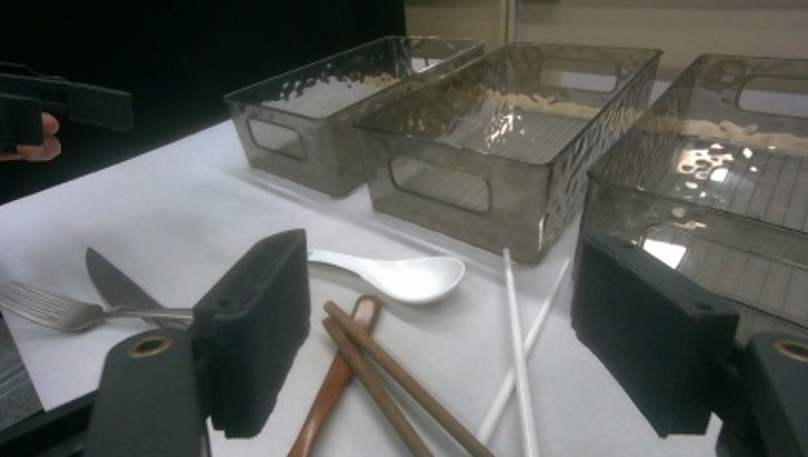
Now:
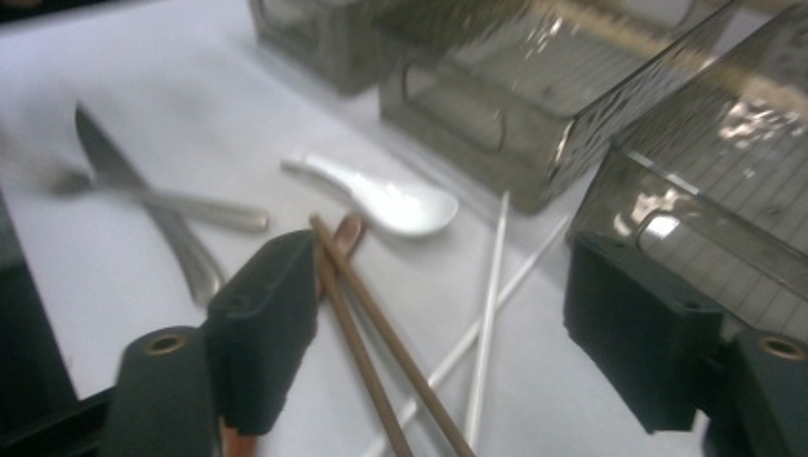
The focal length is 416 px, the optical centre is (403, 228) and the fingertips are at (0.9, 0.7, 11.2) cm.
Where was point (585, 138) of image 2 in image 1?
[564, 185]
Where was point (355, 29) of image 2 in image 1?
[338, 138]
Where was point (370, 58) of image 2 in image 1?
[355, 161]
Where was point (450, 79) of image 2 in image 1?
[432, 161]
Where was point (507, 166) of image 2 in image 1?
[501, 225]
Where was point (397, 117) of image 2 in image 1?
[389, 205]
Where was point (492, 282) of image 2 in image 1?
[515, 331]
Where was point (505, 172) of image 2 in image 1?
[500, 231]
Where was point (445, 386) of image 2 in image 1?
[495, 441]
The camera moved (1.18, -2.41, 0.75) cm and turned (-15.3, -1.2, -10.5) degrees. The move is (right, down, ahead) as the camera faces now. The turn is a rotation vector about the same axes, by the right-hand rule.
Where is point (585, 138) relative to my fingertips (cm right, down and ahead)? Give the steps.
Same point in image 1: (564, 185)
Lens distortion: small
Corrected for the turn = (564, 185) rotated by (15.3, 1.2, 10.5) degrees = (600, 100)
Shift in y = 100 - 138 = -38 px
Pixels from centre = 100 - 228 = -128 px
Depth = (focal length × move down - pixels from centre × move ahead) / shift = (416 × (-2.41) - (-128) × 0.75) / (-38) = (-1002.56 - (-96)) / (-38) = -906.56 / (-38) = 23.9 cm
Right of the camera = (x - centre x) × depth / focal length = (585 - 403) × 23.9 / 416 = 10.5 cm
Down from the camera = (y - centre y) × depth / focal length = (138 - 228) × 23.9 / 416 = -5.2 cm
From the fingertips = (right, down, depth) - fingertips = (10.5, -5.2, 23.9) - (0.9, 0.7, 11.2) = (9.6, -5.9, 12.7) cm
Would closing now pinch that exact spot? no
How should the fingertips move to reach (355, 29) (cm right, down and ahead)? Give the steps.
Same point in image 1: (338, 138)
Lens distortion: small
Corrected for the turn = (338, 138) rotated by (15.3, 1.2, 10.5) degrees = (371, 1)
Shift in y = 1 - 29 = -28 px
Pixels from centre = 1 - 228 = -227 px
Depth = (focal length × move down - pixels from centre × move ahead) / shift = (416 × (-2.41) - (-227) × 0.75) / (-28) = (-1002.56 - (-170.25)) / (-28) = -832.31 / (-28) = 29.7 cm
Right of the camera = (x - centre x) × depth / focal length = (355 - 403) × 29.7 / 416 = -3.4 cm
Down from the camera = (y - centre y) × depth / focal length = (29 - 228) × 29.7 / 416 = -14.2 cm
From the fingertips = (right, down, depth) - fingertips = (-3.4, -14.2, 29.7) - (0.9, 0.7, 11.2) = (-4.3, -14.9, 18.5) cm
Would closing now pinch that exact spot? no
